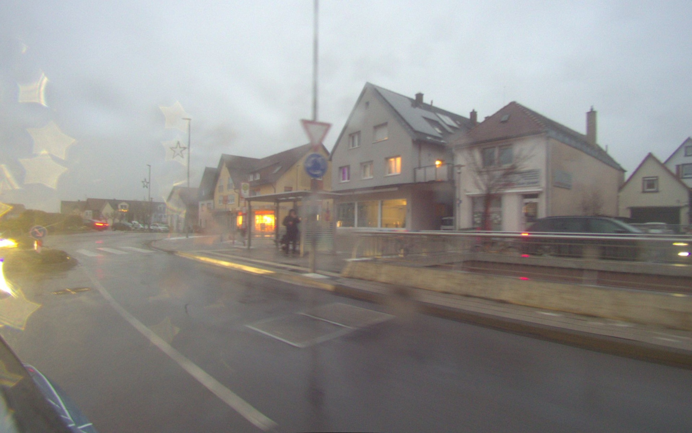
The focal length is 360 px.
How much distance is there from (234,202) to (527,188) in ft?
145

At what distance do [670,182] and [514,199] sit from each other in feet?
54.3

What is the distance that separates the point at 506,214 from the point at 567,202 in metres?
3.56

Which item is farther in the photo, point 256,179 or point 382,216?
point 256,179

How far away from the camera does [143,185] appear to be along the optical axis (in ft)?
147

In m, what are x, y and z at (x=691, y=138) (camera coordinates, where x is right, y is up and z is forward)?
(37.50, 8.01, 38.39)

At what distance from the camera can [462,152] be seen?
77.3 ft

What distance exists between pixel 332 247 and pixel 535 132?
1408 cm

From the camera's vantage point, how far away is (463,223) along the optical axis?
23395 mm

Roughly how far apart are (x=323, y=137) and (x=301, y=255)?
6.42 meters

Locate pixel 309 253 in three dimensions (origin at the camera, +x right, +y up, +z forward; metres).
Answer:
(-1.21, -1.41, 13.82)

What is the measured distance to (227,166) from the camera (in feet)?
188

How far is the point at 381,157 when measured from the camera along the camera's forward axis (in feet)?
93.0

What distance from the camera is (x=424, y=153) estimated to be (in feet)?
87.7

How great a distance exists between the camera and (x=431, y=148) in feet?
89.8

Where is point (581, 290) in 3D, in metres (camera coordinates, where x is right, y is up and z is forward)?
(6.39, -1.94, 9.52)

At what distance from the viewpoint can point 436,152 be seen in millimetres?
27693

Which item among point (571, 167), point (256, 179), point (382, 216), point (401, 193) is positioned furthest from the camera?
point (256, 179)

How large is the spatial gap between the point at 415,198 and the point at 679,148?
1355 inches

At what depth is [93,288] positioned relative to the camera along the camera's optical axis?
315 inches

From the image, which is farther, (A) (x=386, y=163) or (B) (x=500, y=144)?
(A) (x=386, y=163)

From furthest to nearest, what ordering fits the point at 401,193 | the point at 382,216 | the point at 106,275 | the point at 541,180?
the point at 382,216
the point at 401,193
the point at 541,180
the point at 106,275
